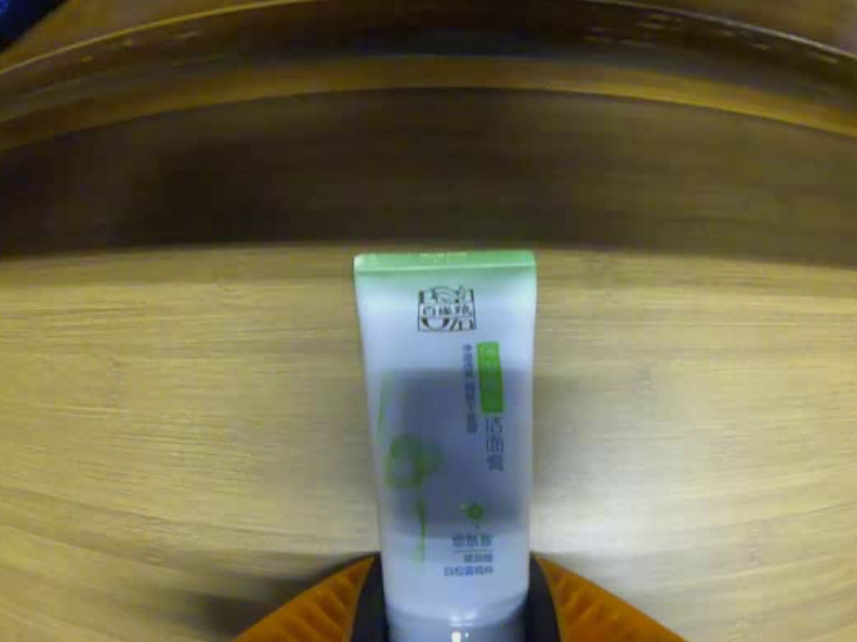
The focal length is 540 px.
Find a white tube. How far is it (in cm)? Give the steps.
Position in the image: (448, 443)
Edges: (376, 483), (531, 483)
Span in pixels = 531 − 376 = 155 px
Real span ≈ 3.7 cm
Distance = focal length × real span ÷ span in pixels = 540 × 3.7 ÷ 155 = 12.9 cm
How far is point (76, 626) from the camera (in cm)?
13.8
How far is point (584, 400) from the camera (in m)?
0.164
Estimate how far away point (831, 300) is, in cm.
17.3
